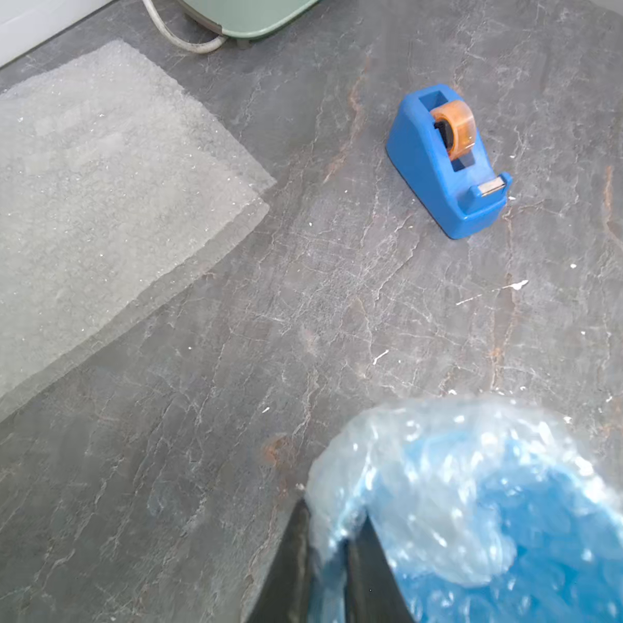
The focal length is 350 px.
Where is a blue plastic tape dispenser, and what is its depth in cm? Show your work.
Location: (437, 152)
Opposite edges: (406, 96), (487, 226)
Size in the image = √((487 − 406)² + (226 − 96)²) = 153 px
True size ≈ 12.4 cm
Distance = focal length × true size ÷ size in the image = 350 × 12.4 ÷ 153 = 28.4 cm
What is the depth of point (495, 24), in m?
0.416
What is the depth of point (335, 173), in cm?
32.3
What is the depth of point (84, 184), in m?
0.302
